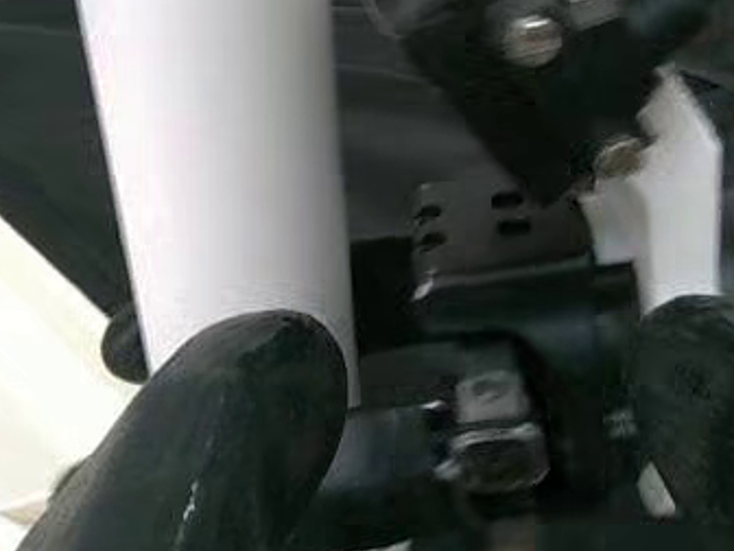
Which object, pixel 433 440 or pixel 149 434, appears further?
pixel 433 440

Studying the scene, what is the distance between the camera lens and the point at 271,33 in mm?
139

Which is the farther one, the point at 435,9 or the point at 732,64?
the point at 732,64

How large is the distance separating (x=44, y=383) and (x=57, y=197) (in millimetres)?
148

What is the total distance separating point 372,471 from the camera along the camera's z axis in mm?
147

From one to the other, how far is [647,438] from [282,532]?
43 millimetres

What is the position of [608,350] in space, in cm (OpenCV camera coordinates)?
(4.2, 1.3, 15.2)

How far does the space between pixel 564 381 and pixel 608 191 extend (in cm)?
3.4

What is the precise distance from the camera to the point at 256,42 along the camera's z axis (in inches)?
5.47

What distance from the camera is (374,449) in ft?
0.483

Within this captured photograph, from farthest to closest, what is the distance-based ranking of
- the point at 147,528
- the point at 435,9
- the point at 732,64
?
the point at 732,64
the point at 435,9
the point at 147,528

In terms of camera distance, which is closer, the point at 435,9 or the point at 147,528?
the point at 147,528

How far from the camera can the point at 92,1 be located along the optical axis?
0.141m

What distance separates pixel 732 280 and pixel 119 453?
0.127m

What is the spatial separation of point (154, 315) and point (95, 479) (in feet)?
0.324

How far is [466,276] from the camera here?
15.3cm

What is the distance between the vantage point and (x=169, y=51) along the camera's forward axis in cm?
13.8

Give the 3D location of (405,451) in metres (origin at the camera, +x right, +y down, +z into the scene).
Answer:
(0.006, 0.029, 0.147)

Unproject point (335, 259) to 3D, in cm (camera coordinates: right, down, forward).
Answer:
(-0.6, -0.3, 16.1)

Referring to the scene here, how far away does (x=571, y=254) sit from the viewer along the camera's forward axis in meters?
0.151

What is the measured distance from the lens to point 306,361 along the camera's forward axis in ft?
0.309

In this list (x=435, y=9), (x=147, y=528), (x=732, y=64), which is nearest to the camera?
(x=147, y=528)

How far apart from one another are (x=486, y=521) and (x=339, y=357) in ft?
0.207
